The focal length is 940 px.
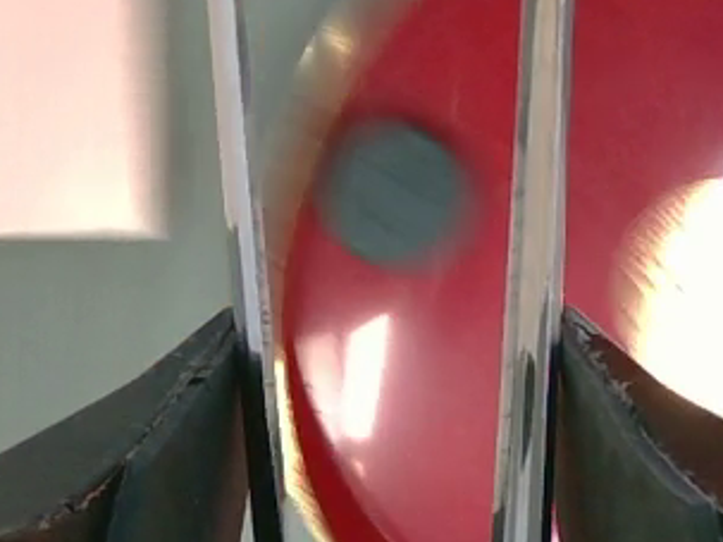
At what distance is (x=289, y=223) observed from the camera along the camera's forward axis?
29.5 centimetres

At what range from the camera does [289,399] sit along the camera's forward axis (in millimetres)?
305

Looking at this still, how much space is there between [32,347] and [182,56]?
0.366 feet

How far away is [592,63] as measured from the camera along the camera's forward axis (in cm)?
28.5

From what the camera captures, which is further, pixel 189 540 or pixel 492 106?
pixel 492 106

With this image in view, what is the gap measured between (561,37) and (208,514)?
21.2 cm

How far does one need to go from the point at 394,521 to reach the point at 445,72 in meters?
0.15

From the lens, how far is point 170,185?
11.77 inches

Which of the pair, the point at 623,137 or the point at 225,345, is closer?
the point at 225,345

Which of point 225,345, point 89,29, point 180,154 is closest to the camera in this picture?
point 225,345

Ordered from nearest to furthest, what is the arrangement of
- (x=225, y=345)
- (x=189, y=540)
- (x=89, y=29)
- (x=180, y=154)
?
(x=189, y=540) < (x=225, y=345) < (x=89, y=29) < (x=180, y=154)

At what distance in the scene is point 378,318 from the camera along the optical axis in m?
0.31

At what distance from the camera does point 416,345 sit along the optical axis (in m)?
0.31

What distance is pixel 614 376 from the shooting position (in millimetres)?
112

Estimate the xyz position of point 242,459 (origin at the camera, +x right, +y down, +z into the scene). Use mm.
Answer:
(-17, 27, 137)

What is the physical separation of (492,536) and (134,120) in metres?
0.18

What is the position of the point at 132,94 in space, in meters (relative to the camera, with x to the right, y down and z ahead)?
(-0.069, -0.054, 0.282)

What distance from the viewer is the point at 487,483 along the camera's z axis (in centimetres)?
31.9

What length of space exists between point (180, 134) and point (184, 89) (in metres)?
0.01

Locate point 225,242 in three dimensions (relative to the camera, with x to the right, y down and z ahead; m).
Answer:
(-0.044, -0.010, 0.307)

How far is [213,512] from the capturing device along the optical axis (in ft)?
0.39

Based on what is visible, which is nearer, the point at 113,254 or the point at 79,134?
the point at 79,134

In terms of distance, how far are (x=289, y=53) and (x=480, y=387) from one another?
125mm
